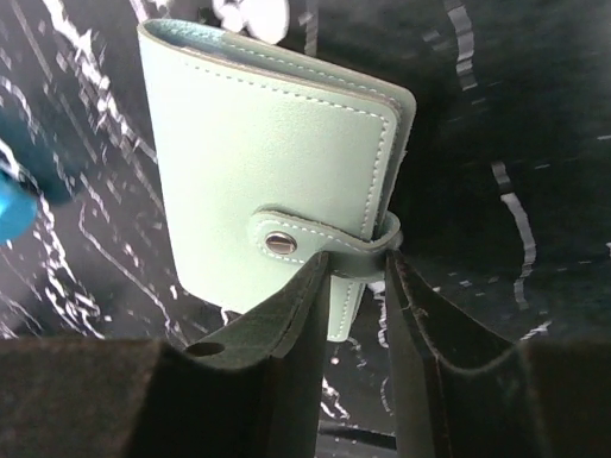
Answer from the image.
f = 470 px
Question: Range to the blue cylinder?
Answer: 209mm

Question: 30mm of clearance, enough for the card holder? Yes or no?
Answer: no

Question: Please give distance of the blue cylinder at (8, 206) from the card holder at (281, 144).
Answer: 163mm

